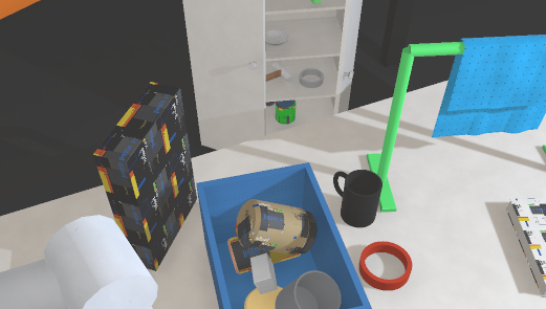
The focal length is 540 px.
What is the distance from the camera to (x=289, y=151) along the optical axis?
1223mm

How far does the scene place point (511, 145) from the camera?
4.060 ft

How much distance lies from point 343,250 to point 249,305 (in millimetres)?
196

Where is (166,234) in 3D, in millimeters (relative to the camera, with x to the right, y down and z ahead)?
(-199, 148, 997)

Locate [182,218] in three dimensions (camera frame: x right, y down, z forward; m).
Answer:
(-0.179, 0.126, 1.063)

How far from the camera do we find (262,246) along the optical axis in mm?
858

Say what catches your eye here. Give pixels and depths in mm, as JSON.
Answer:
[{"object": "mug", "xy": [309, 296], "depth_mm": 908}, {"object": "block", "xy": [263, 273], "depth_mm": 893}, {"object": "box", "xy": [149, 172], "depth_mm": 874}]

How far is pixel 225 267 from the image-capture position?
0.993m

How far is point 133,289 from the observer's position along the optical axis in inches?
17.39

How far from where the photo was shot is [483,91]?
0.982 m

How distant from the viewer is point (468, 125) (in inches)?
42.38

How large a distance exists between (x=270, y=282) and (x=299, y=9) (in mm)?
1136

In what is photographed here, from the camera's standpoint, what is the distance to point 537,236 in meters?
1.019
